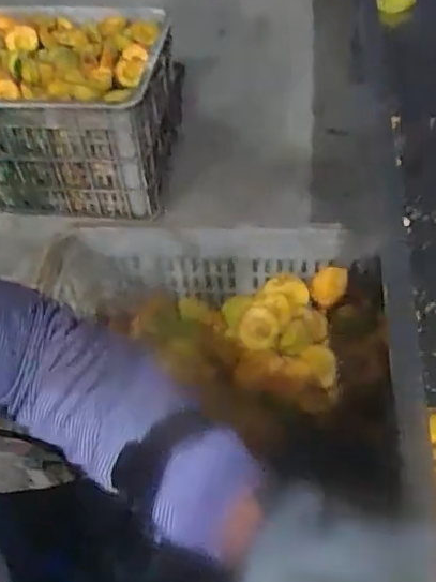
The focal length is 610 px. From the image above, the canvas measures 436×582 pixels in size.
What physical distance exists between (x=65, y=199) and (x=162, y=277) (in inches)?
16.73

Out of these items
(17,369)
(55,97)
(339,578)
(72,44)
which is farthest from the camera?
(72,44)

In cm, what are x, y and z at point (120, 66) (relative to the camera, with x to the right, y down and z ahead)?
(-17.9, -40.9, 116.0)

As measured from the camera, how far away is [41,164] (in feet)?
3.867

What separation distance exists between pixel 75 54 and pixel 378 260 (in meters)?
0.732

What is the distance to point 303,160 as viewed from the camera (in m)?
1.432

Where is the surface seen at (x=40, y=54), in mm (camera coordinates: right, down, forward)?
(-331, -438, 1178)

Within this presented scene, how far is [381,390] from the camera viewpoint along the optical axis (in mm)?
849

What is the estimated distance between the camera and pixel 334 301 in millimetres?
875

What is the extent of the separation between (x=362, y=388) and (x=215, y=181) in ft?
2.513

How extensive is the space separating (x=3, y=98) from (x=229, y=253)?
51.5 centimetres

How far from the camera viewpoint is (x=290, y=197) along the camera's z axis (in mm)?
1410

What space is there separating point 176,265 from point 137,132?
0.331m

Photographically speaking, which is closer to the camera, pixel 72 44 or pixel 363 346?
pixel 363 346

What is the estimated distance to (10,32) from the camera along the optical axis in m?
1.217

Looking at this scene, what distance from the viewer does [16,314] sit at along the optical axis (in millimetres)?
341

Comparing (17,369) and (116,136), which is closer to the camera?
(17,369)

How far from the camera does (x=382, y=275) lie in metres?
0.834

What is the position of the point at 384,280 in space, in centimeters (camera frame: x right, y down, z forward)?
(22.8, -1.3, 83.3)

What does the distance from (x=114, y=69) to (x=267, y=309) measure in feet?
1.928

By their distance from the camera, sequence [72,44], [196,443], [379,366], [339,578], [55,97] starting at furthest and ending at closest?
[72,44]
[55,97]
[379,366]
[196,443]
[339,578]

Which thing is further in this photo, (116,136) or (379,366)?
(116,136)

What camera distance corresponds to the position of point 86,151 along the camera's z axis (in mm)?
1140
